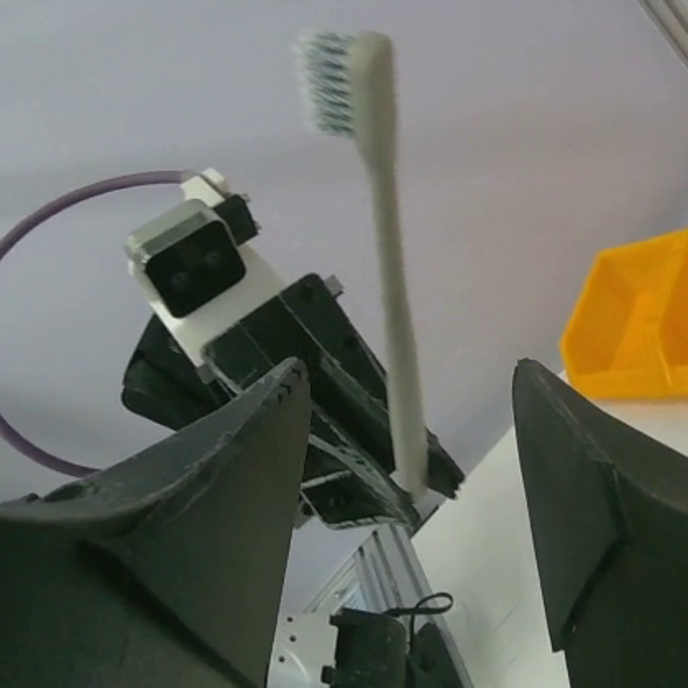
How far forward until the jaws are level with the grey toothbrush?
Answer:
2.0 cm forward.
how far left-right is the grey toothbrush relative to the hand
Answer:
Approximately 1.2 cm to the left.
